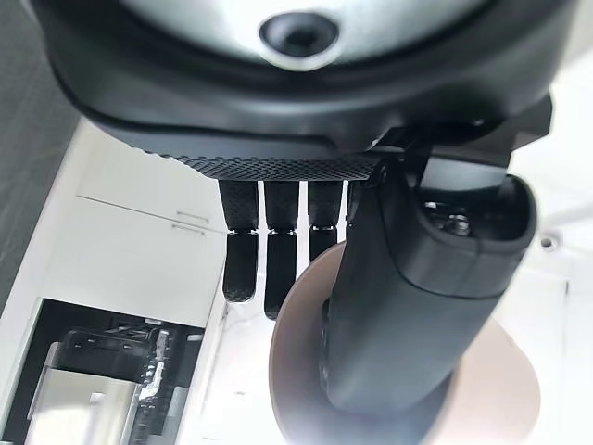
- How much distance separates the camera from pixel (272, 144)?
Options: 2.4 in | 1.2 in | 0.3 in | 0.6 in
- 2.4 in
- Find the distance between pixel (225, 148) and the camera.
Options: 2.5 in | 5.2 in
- 2.5 in
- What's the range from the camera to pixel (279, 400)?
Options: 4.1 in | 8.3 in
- 4.1 in
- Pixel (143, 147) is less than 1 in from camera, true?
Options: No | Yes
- No
